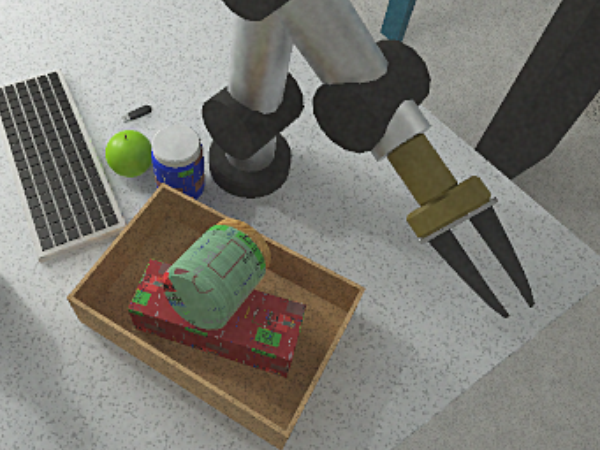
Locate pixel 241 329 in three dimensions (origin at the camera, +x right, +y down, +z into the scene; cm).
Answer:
(-6.9, 12.2, 65.0)

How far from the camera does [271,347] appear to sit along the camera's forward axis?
64.3 cm

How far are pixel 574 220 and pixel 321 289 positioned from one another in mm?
1533

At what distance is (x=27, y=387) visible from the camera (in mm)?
647

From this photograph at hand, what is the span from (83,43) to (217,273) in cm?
62.3

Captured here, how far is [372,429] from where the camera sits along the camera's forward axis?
67.9 cm

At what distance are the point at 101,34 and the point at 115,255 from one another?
1.680ft

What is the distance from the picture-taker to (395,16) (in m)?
2.301

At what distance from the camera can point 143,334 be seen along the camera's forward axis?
69.8 cm

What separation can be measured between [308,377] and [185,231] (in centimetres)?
26.3

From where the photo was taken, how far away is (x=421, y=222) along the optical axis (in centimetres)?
66.9

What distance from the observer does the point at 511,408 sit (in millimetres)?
1629

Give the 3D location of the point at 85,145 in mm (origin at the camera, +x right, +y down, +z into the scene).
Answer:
(-335, -125, 829)

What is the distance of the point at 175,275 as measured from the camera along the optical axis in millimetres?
595
